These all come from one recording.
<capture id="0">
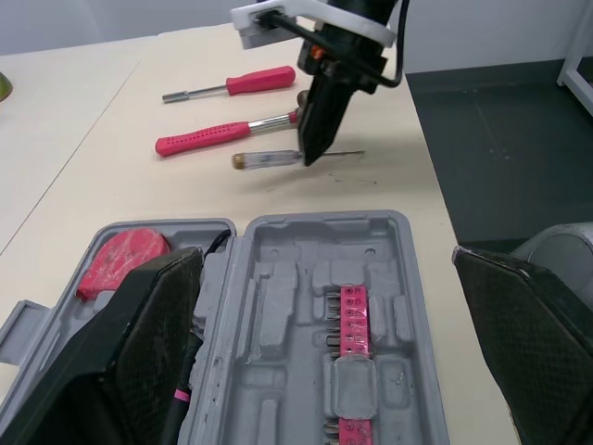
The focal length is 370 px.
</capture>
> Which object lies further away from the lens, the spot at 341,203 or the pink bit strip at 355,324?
the spot at 341,203
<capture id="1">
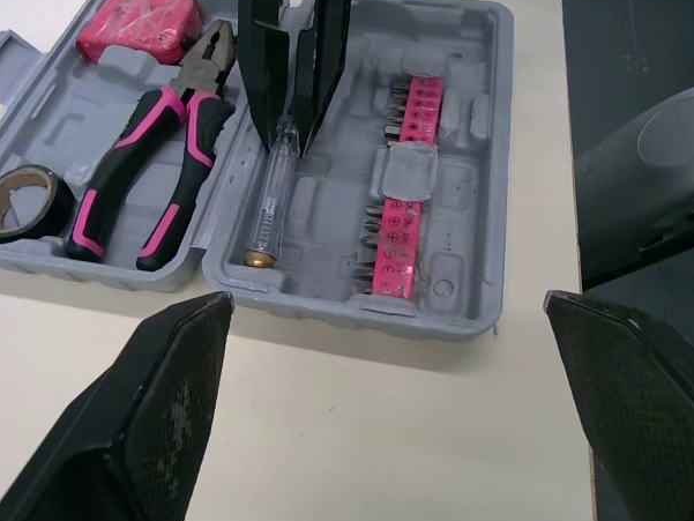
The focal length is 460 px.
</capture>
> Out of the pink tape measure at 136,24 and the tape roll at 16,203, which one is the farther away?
the pink tape measure
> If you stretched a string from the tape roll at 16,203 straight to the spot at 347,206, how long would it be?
6.0 inches
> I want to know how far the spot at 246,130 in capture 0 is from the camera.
15.2 inches
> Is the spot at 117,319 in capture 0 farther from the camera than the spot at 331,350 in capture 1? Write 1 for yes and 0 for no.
0
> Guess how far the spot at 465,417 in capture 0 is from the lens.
7.6 inches
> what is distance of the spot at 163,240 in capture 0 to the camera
11.0 inches
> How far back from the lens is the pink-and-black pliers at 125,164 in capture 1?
8.4 inches
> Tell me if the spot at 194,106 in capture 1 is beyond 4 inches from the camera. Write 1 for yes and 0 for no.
1
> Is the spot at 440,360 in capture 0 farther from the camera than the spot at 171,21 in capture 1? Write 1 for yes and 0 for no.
0
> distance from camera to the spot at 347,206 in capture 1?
8.2 inches
